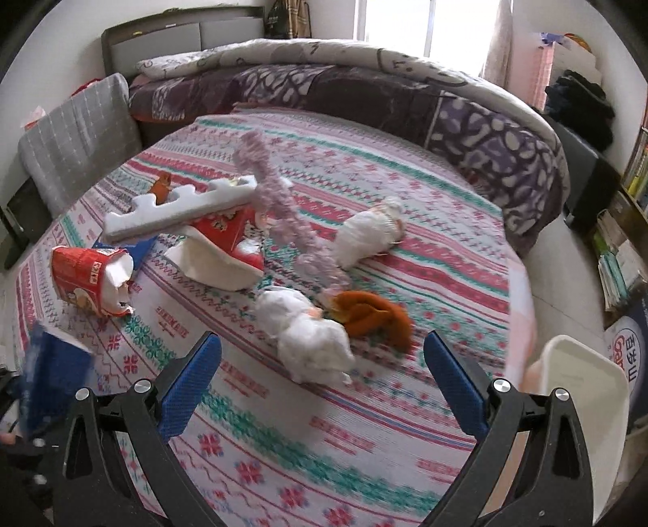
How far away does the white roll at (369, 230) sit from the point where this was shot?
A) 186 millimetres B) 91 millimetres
A
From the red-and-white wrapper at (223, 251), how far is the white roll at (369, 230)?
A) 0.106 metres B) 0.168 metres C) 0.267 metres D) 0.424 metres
A
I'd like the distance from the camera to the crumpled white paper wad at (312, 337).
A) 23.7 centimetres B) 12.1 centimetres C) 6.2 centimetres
B
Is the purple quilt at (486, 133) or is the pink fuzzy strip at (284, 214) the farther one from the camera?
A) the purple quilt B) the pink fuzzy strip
A
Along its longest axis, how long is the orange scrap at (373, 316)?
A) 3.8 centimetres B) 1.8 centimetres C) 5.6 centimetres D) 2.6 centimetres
C
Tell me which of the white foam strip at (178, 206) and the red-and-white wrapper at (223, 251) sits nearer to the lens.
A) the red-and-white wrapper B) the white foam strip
B
